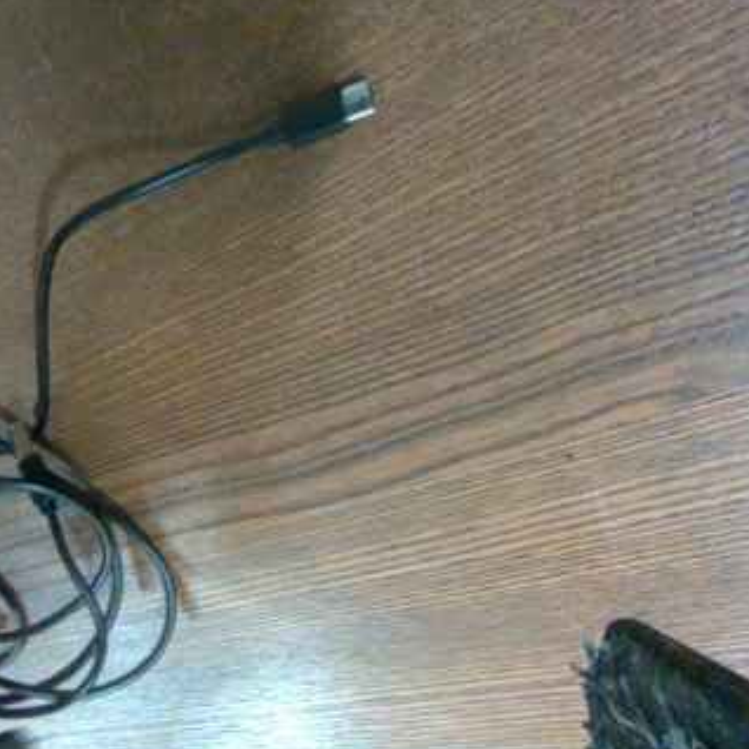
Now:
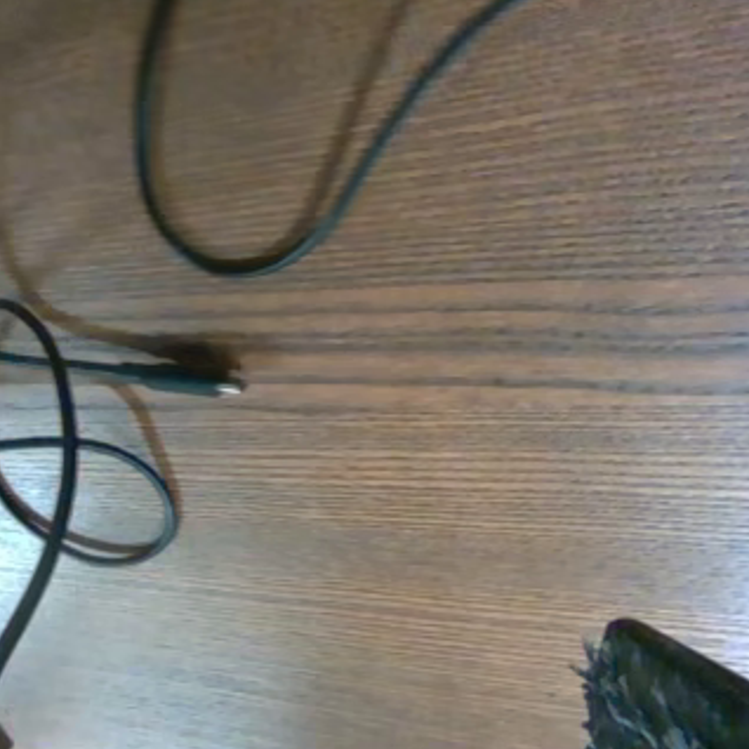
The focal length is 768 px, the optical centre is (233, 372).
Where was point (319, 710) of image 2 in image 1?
out of view
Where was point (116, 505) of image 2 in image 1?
[19, 674]
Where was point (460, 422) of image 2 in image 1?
[195, 560]
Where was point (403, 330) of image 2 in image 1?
[132, 501]
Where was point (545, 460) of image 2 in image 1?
[259, 576]
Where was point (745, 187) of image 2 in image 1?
[278, 353]
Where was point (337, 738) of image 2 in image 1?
out of view
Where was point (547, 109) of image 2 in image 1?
[143, 331]
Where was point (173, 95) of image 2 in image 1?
out of view
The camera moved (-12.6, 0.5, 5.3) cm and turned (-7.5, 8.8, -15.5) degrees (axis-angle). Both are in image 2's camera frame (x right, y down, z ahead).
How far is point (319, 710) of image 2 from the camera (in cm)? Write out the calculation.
Match in image 1: out of view, so can't triangulate
Estimated depth ≈ 26.4 cm
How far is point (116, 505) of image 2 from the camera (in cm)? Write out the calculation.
Match in image 1: (19, 674)
Lens distortion: small
Without the rotation = (19, 674) rotated by (7.5, -8.8, 15.5) degrees = (-166, 494)
Disparity in x = -166 − 116 = -282 px
Pixels from centre = -166 − 233 = -399 px
Depth = (focal length × move right − pixels from centre × move ahead) ÷ disparity = (768 × (-12.6) − (-399) × 5.3) ÷ (-282) = (-9676.8 − (-2114.7)) ÷ (-282) = -7562.1 ÷ (-282) = 26.8 cm
